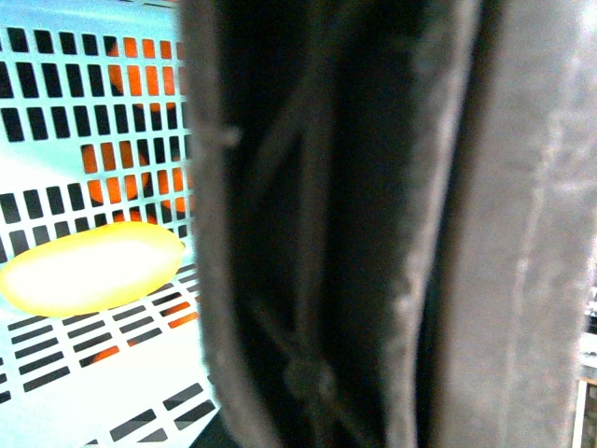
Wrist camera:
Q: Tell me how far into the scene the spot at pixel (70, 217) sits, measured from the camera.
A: about 26.8cm
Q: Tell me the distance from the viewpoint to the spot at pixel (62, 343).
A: about 23.6cm
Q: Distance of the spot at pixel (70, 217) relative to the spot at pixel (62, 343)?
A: about 8.9cm
